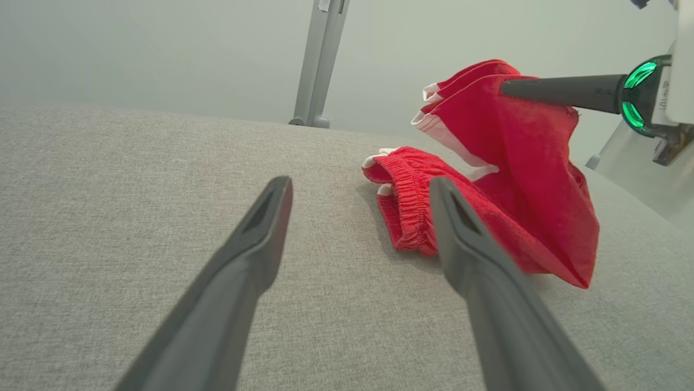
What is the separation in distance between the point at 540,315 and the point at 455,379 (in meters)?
0.176

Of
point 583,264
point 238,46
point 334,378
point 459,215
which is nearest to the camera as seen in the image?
point 459,215

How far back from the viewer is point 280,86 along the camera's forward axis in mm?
714

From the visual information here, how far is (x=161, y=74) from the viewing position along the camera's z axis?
63.8cm

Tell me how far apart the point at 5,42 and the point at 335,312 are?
725mm

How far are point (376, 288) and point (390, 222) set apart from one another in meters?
0.070

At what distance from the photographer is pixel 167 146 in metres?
0.330

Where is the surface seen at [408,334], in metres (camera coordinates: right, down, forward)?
(0.040, 0.090, 0.231)

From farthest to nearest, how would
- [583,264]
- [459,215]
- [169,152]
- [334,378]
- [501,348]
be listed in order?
[169,152], [583,264], [334,378], [459,215], [501,348]

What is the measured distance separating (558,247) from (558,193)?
0.043 metres

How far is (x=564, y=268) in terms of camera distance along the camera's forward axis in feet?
0.875

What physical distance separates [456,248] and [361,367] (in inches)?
5.90

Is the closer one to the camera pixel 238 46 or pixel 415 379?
pixel 415 379

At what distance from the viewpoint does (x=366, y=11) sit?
0.677 m

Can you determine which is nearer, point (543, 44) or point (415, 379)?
point (415, 379)

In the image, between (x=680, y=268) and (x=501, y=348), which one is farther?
(x=680, y=268)

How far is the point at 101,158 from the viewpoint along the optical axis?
0.950 feet

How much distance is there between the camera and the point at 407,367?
21.4cm

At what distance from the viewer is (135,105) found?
658 millimetres

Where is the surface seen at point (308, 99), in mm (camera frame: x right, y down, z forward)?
(-84, -214, 755)

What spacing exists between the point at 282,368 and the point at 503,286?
0.519ft

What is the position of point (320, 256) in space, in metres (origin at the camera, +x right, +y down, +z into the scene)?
(-0.019, 0.045, 0.262)

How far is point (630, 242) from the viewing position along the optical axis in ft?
1.357
